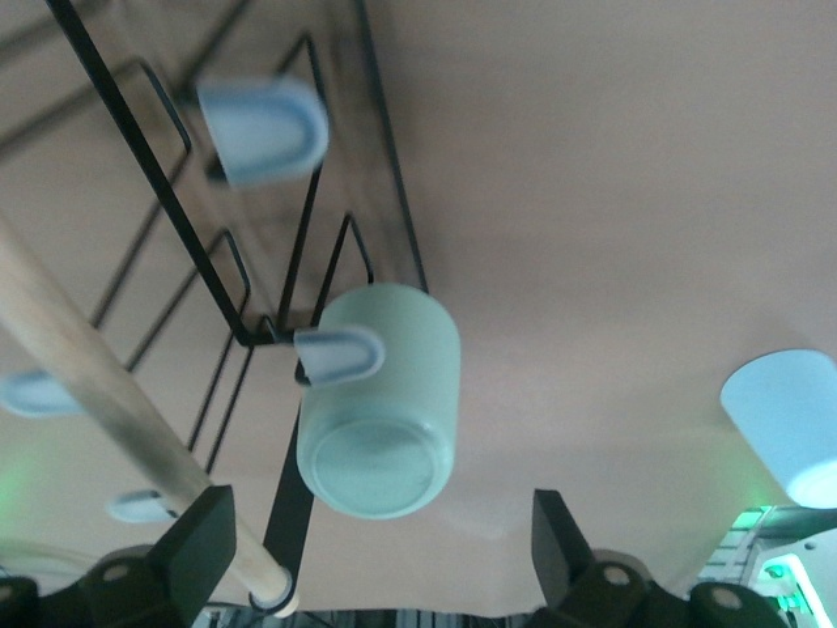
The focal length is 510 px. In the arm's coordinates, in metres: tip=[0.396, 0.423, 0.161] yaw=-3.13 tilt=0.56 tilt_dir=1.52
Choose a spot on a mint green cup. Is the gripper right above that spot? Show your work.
Mint green cup: at (382, 410)
Spot straight below the gripper: (396, 394)
Offset right in the picture: about -0.005 m
Offset up in the picture: about -0.001 m
Picture right, in the arm's axes = (cos(yaw), sin(yaw)) = (cos(-3.13), sin(-3.13)) = (-1.000, -0.012)
Picture up, in the arm's axes = (-sin(yaw), cos(yaw)) = (0.012, -1.000)
Move = offset right * picture right + offset up * picture up = -0.005 * (-1.000, -0.012) + (-0.001) * (0.012, -1.000) = (0.005, 0.001) m
Target = tip + move = (0.396, 0.423) + (0.005, 0.001) = (0.401, 0.424) m
Length of the move = sqrt(0.005^2 + 0.001^2) = 0.005 m
Lined up (within 0.02 m)? 0.005 < 0.02, so yes
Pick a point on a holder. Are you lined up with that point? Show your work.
Holder: at (398, 191)
Spot straight below the gripper: (396, 394)
Offset right in the picture: about -0.006 m
Offset up in the picture: about 0.029 m
Picture right, in the arm's axes = (cos(yaw), sin(yaw)) = (cos(-3.13), sin(-3.13)) = (-1.000, -0.012)
Picture up, in the arm's axes = (-sin(yaw), cos(yaw)) = (0.012, -1.000)
Move = offset right * picture right + offset up * picture up = -0.006 * (-1.000, -0.012) + 0.029 * (0.012, -1.000) = (0.006, -0.029) m
Target = tip + move = (0.396, 0.423) + (0.006, -0.029) = (0.402, 0.394) m
Length of the move = sqrt(0.006^2 + (-0.029)^2) = 0.030 m
Lined up (within 0.02 m)? 0.030 >= 0.02, so no
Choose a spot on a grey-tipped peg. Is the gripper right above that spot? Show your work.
Grey-tipped peg: at (338, 355)
Spot straight below the gripper: (396, 394)
Offset right in the picture: about -0.015 m
Offset up in the picture: about 0.043 m
Picture right, in the arm's axes = (cos(yaw), sin(yaw)) = (cos(-3.13), sin(-3.13)) = (-1.000, -0.012)
Picture up, in the arm's axes = (-sin(yaw), cos(yaw)) = (0.012, -1.000)
Move = offset right * picture right + offset up * picture up = -0.015 * (-1.000, -0.012) + 0.043 * (0.012, -1.000) = (0.016, -0.043) m
Target = tip + move = (0.396, 0.423) + (0.016, -0.043) = (0.412, 0.380) m
Length of the move = sqrt(0.016^2 + (-0.043)^2) = 0.046 m
Lined up (within 0.02 m)? 0.046 >= 0.02, so no
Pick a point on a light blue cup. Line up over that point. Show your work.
Light blue cup: at (787, 424)
Spot straight below the gripper: (396, 394)
Offset right in the picture: about 0.242 m
Offset up in the picture: about -0.108 m
Picture right, in the arm's axes = (cos(yaw), sin(yaw)) = (cos(-3.13), sin(-3.13)) = (-1.000, -0.012)
Picture up, in the arm's axes = (-sin(yaw), cos(yaw)) = (0.012, -1.000)
Move = offset right * picture right + offset up * picture up = 0.242 * (-1.000, -0.012) + (-0.108) * (0.012, -1.000) = (-0.243, 0.105) m
Target = tip + move = (0.396, 0.423) + (-0.243, 0.105) = (0.153, 0.528) m
Length of the move = sqrt((-0.243)^2 + 0.105^2) = 0.265 m
Lined up already (within 0.02 m)? 0.265 >= 0.02, so no
